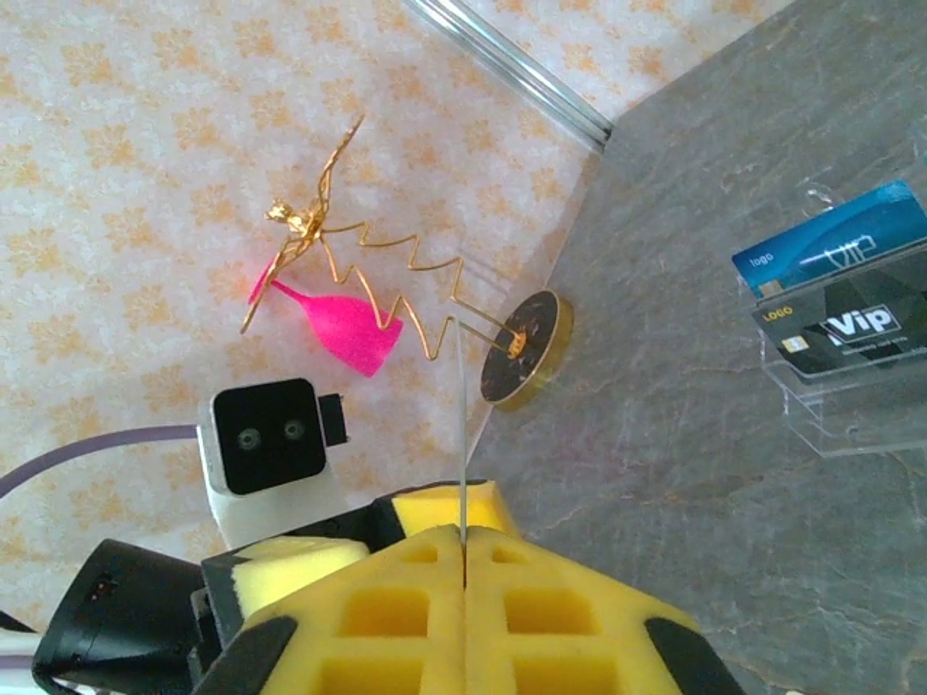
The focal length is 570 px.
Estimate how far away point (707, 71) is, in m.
0.646
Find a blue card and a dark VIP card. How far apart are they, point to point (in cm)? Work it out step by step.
Blue card: pixel (884, 220), depth ≈ 25.1 cm
Dark VIP card: pixel (861, 317), depth ≈ 26.9 cm
Gap in the image plane ≈ 4.3 cm
Depth gap = 26.9 - 25.1 = 1.8 cm
Distance = √(gap in the image plane² + depth gap²) = √(4.3² + 1.8²) = 4.7 cm
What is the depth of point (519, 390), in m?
0.622
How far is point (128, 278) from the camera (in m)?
0.637
